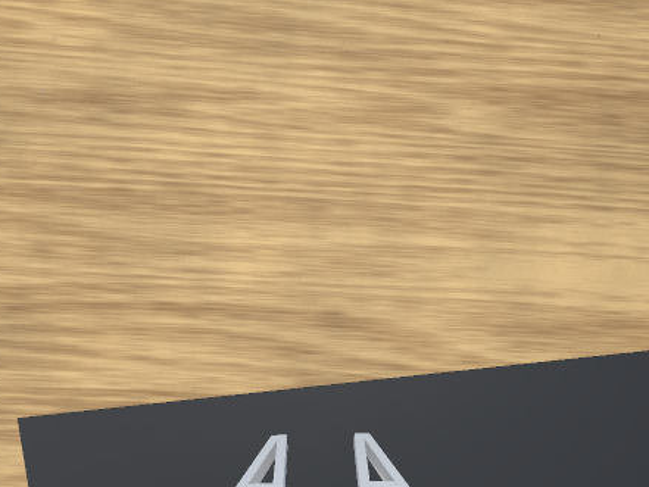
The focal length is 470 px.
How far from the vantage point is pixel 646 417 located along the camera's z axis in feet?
0.740

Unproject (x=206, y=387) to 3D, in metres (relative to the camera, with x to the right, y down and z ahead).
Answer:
(-0.055, 0.068, 0.217)

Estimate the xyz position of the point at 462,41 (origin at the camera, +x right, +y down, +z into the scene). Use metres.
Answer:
(0.062, -0.089, 0.215)

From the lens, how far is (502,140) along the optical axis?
21.8 centimetres

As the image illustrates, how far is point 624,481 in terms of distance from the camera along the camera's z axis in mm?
227

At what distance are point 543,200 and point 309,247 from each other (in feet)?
0.361

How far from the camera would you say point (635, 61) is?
219mm

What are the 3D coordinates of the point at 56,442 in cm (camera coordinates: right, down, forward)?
(-12.5, 9.2, 21.4)

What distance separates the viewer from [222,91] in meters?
0.211

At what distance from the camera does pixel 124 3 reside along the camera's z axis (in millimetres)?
208

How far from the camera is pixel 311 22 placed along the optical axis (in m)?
0.212

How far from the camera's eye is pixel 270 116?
0.698 feet

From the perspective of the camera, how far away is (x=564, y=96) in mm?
218
